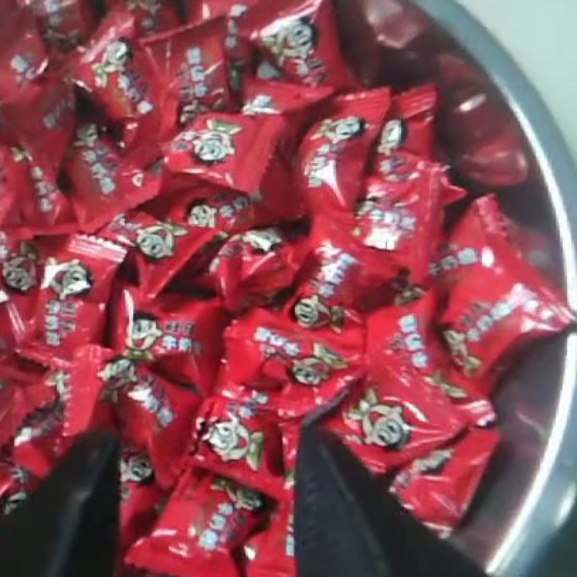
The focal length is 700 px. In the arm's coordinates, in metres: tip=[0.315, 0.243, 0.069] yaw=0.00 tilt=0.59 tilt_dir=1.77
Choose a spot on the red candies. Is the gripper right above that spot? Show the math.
Red candies: at (185, 264)
Where the gripper would land: (236, 467)
Gap right in the picture ~ -0.017 m
Gap up in the picture ~ 0.058 m
Picture right, in the arm's axes = (cos(yaw), sin(yaw)) = (cos(0.00), sin(0.00)) = (1.000, 0.000)
Picture up, in the arm's axes = (-sin(yaw), cos(yaw)) = (0.000, 1.000)
Move = gap right * picture right + gap up * picture up = -0.017 * (1.000, 0.000) + 0.058 * (0.000, 1.000) = (-0.017, 0.058) m
New position = tip + move = (0.315, 0.243) + (-0.017, 0.058) = (0.298, 0.301) m
Distance to move = sqrt((-0.017)**2 + 0.058**2) = 0.060 m
Lined up (within 0.02 m)? 0.060 >= 0.02, so no
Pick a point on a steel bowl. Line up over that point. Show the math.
Steel bowl: at (574, 264)
Where the gripper would land: (236, 467)
Gap right in the picture ~ 0.083 m
Gap up in the picture ~ 0.051 m
Picture right, in the arm's axes = (cos(yaw), sin(yaw)) = (cos(0.00), sin(0.00)) = (1.000, 0.000)
Picture up, in the arm's axes = (-sin(yaw), cos(yaw)) = (0.000, 1.000)
Move = gap right * picture right + gap up * picture up = 0.083 * (1.000, 0.000) + 0.051 * (0.000, 1.000) = (0.083, 0.051) m
New position = tip + move = (0.315, 0.243) + (0.083, 0.051) = (0.398, 0.294) m
Distance to move = sqrt(0.083**2 + 0.051**2) = 0.097 m
Lined up before moving (within 0.02 m)? 0.097 >= 0.02, so no
